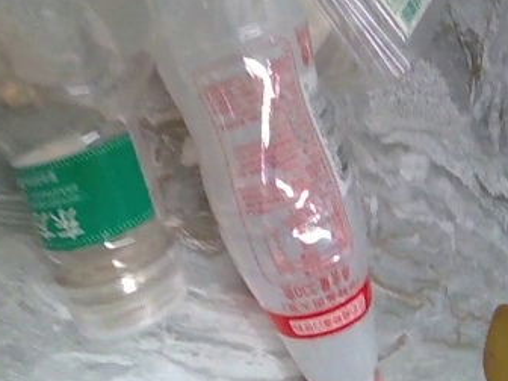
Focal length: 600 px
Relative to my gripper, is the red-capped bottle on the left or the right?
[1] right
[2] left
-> [1]
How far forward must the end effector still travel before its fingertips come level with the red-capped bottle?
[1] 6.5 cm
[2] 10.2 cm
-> [2]
